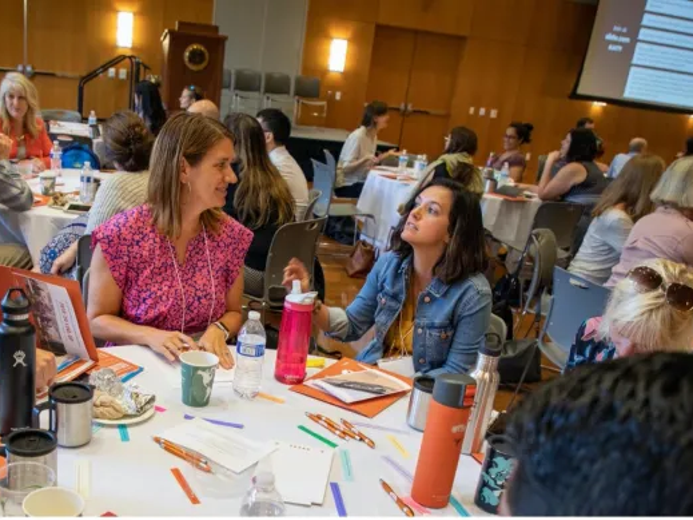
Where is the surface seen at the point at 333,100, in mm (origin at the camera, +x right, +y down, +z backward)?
(-241, -2807, -11268)

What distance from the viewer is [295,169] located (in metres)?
4.74

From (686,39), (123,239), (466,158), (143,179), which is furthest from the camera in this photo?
(686,39)

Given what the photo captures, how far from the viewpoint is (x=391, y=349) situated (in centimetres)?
245

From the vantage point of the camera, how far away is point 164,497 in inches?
47.5

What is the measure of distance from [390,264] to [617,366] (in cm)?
185

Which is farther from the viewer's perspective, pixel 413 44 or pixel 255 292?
pixel 413 44

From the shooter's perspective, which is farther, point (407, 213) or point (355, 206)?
point (355, 206)

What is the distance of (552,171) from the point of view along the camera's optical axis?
6462 mm

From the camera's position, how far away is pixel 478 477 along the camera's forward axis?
1.44 meters

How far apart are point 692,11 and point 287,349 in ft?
39.6

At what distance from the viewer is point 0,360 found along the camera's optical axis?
1239mm

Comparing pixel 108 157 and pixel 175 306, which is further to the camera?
pixel 108 157

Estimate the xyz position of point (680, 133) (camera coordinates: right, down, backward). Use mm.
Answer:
(6699, -2552, -13192)

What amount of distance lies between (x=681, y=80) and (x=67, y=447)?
1296 centimetres

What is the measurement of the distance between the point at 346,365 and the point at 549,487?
1365 mm

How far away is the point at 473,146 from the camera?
5.75m

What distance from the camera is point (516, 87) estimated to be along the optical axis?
39.7ft

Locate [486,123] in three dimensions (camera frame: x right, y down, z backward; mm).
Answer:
(2627, -2562, -12144)

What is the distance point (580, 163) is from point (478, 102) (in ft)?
21.6

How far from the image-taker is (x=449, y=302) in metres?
2.21

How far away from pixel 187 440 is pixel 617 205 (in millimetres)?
3582

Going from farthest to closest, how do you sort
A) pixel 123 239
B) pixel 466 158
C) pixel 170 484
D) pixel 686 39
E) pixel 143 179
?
1. pixel 686 39
2. pixel 466 158
3. pixel 143 179
4. pixel 123 239
5. pixel 170 484
